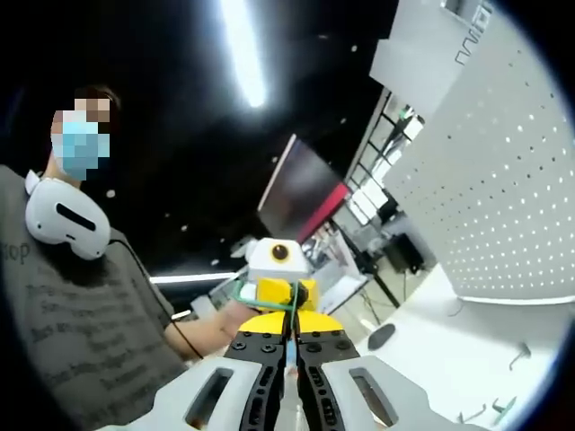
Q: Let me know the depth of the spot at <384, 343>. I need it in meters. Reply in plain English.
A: The range from the camera to the spot at <384, 343> is 0.41 m.
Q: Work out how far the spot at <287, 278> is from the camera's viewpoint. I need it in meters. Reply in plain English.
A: The distance between the lens and the spot at <287, 278> is 0.24 m.
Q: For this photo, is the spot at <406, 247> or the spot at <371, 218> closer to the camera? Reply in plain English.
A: Comparing the spot at <406, 247> and the spot at <371, 218>, the smaller distance from the camera belongs to the spot at <406, 247>.
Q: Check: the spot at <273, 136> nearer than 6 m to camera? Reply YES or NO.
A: YES
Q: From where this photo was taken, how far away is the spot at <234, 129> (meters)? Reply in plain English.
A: The picture puts the spot at <234, 129> at a depth of 2.05 m.
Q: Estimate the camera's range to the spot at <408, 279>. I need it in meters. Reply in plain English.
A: In this image, the depth of the spot at <408, 279> is roughly 2.15 m.
